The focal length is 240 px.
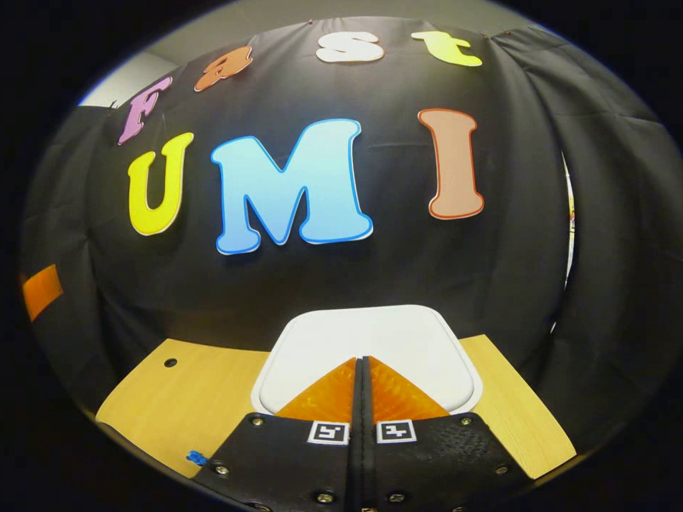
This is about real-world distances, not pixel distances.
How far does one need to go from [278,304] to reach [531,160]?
79.4 centimetres

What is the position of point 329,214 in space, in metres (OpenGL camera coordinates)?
(-0.024, 0.093, -0.451)

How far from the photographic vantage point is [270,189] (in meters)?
0.45

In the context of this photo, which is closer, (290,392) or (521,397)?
(290,392)

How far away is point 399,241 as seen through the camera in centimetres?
48.6

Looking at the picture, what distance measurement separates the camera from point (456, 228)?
19.08 inches

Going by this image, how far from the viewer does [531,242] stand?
454 mm

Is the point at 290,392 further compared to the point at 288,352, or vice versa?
the point at 288,352

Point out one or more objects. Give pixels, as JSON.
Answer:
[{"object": "desktop", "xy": [187, 399]}, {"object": "closed white lid", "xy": [366, 334]}, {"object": "cloth wall", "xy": [603, 248]}]

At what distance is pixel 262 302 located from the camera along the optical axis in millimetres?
539

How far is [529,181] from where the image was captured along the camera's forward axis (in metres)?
0.42

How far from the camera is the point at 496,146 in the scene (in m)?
0.42

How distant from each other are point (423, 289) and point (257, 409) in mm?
483

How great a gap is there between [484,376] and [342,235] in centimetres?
51.7

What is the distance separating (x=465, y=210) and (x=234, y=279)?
58.3 cm

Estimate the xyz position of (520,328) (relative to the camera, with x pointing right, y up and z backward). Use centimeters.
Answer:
(53.6, -24.6, -50.3)

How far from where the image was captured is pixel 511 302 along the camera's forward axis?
0.51 metres

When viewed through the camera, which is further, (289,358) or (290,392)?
(289,358)
